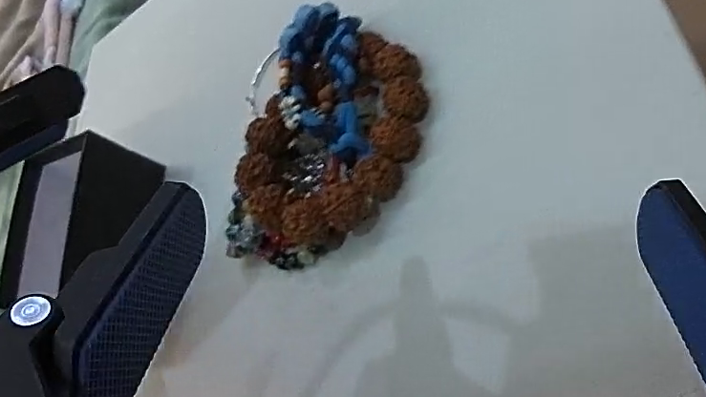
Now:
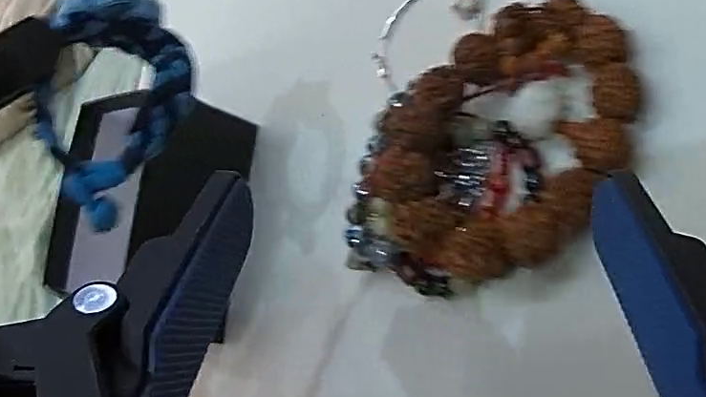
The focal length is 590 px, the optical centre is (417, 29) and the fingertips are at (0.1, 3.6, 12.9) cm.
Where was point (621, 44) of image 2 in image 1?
[408, 64]
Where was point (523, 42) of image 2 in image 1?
[338, 68]
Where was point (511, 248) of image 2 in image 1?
[332, 221]
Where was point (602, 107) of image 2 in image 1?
[389, 108]
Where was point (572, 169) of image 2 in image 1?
[370, 155]
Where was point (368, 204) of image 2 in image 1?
[241, 207]
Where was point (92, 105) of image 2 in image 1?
[33, 159]
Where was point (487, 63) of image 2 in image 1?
[314, 86]
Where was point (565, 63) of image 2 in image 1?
[369, 81]
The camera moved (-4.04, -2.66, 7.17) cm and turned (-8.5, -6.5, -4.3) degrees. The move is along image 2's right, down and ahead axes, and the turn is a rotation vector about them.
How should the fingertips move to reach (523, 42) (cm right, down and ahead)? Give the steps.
Same point in image 1: (338, 68)
Lens distortion: small
With the camera's turn undone = (338, 68) rotated by (8.5, 6.5, 4.3) degrees = (406, -23)
Parallax in x = 406 - 523 = -117 px
Pixels from centre = 406 - 417 = -11 px
Depth = (focal length * move right - pixels from centre * move ahead) / parallax = (590 * (-4.04) - (-11) * 7.17) / (-117) = (-2383.6 - (-78.87)) / (-117) = -2304.73 / (-117) = 19.7 cm
Right of the camera = (x - centre x) * depth / focal length = (523 - 417) * 19.7 / 590 = 3.5 cm
Down from the camera = (y - centre y) * depth / focal length = (42 - 29) * 19.7 / 590 = 0.4 cm
From the fingertips = (right, down, depth) - fingertips = (3.5, 0.4, 19.7) - (0.1, 3.6, 12.9) = (3.4, -3.2, 6.8) cm
Would closing now pinch that exact spot? no
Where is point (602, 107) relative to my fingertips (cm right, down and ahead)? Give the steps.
Same point in image 1: (389, 108)
Lens distortion: small
With the camera's turn undone = (389, 108) rotated by (8.5, 6.5, 4.3) degrees = (453, 20)
Parallax in x = 453 - 602 = -149 px
Pixels from centre = 453 - 417 = 36 px
Depth = (focal length * move right - pixels from centre * move ahead) / parallax = (590 * (-4.04) - 36 * 7.17) / (-149) = (-2383.6 - 258.12) / (-149) = -2641.72 / (-149) = 17.7 cm
Right of the camera ~ 5.8 cm
Down from the camera ~ 2.4 cm
From the fingertips = (right, down, depth) - fingertips = (5.8, 2.4, 17.7) - (0.1, 3.6, 12.9) = (5.7, -1.2, 4.8) cm
Would closing now pinch that exact spot? no
